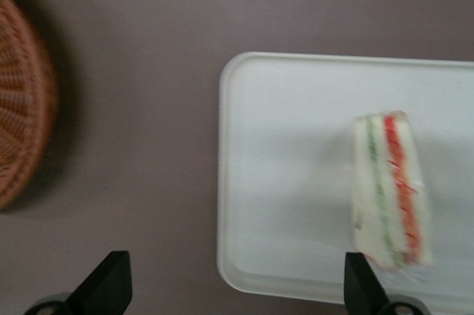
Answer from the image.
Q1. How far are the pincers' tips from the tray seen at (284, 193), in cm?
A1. The gap is 23.0 cm.

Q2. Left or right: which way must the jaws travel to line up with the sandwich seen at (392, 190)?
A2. My answer: right.

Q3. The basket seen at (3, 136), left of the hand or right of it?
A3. From what I can see, left.

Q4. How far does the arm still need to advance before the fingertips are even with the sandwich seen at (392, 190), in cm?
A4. Something like 17.1 cm.

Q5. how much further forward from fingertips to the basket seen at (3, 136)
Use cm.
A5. Approximately 25.4 cm.

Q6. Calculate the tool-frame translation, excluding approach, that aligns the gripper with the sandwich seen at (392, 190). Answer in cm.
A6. You'd move 12.8 cm to the right and 2.2 cm down.

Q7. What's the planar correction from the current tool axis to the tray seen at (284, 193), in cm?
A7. To line the gripper up with the tray seen at (284, 193) in its own frame, it should move 3.1 cm to the right and 4.2 cm down.

